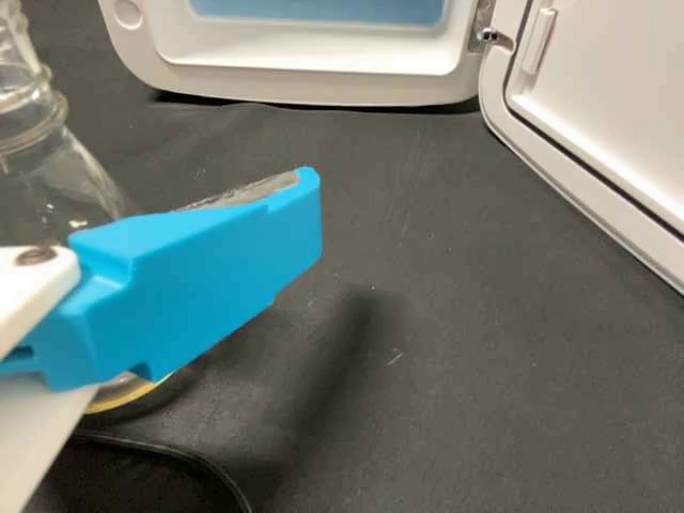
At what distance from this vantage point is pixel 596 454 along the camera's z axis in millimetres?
186

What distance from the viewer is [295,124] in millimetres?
353

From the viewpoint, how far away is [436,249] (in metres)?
0.269

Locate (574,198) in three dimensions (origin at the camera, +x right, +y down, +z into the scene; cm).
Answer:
(15.1, -3.7, 30.7)

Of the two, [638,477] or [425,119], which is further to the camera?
[425,119]

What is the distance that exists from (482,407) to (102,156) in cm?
28.2

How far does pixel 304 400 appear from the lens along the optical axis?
19.5 centimetres

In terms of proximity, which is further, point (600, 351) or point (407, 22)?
point (407, 22)

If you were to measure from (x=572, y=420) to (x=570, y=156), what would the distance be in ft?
0.577

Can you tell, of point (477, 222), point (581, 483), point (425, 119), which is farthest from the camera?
point (425, 119)

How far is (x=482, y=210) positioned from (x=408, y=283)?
85 mm

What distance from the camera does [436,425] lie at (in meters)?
0.191

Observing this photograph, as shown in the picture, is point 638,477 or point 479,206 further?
point 479,206

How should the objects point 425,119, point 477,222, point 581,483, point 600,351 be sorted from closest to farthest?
point 581,483, point 600,351, point 477,222, point 425,119

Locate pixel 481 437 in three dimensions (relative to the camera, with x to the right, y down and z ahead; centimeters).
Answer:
(5.6, 7.3, 18.8)

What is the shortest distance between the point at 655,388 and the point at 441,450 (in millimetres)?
107

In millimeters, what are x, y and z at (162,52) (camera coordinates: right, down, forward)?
(-129, -146, 338)

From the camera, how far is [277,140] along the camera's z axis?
0.338 meters

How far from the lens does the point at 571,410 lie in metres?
0.200

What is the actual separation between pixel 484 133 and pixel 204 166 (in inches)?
8.36

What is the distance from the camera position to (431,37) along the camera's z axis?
0.367 meters

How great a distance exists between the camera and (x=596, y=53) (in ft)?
0.891

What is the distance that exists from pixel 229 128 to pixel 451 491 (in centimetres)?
27.6
